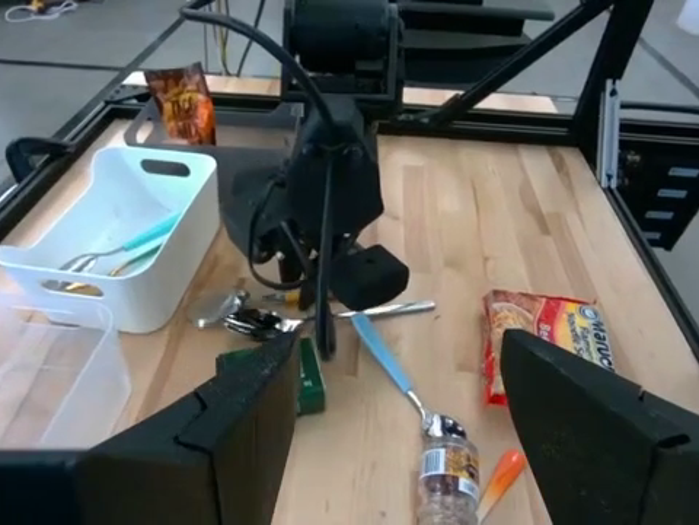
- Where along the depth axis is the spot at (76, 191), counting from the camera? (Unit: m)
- Around 0.601m
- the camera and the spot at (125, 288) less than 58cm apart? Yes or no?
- Yes
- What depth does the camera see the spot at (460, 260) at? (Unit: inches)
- Around 20.7in
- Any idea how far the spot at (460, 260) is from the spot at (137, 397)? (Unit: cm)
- Around 34.9cm
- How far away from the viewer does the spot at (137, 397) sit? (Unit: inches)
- Around 15.5in
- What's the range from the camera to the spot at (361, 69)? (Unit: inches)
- Around 12.5in
